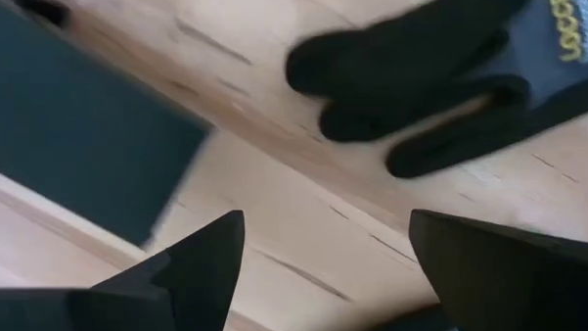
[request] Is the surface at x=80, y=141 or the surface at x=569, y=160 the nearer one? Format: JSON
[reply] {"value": "surface at x=80, y=141"}
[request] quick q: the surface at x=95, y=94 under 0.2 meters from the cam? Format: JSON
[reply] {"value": true}
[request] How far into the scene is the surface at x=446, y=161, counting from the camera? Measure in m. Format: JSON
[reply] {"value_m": 0.137}
